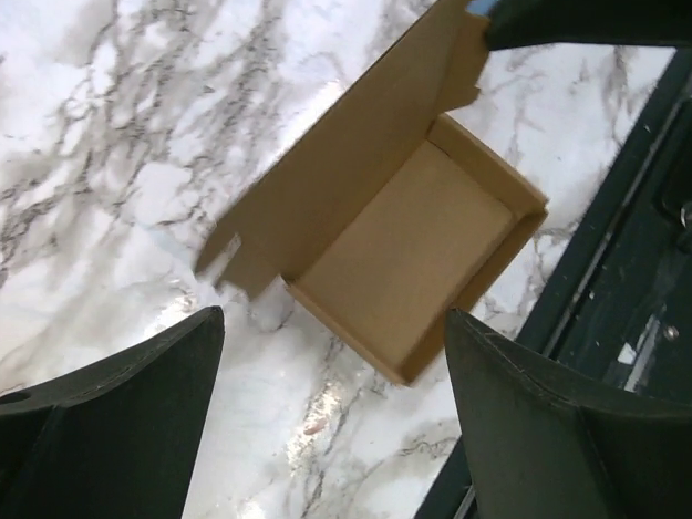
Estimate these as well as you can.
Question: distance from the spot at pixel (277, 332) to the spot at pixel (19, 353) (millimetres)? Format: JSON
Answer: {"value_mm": 146}

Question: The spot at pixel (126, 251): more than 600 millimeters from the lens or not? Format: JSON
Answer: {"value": false}

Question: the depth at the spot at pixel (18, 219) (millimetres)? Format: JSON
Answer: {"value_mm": 253}

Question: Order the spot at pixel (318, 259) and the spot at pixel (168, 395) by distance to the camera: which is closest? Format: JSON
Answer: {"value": "spot at pixel (168, 395)"}

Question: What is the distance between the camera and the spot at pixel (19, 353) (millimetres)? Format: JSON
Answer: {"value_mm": 246}

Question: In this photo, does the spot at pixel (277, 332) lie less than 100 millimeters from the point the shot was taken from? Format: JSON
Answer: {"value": false}

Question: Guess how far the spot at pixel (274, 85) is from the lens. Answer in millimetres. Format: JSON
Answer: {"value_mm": 293}

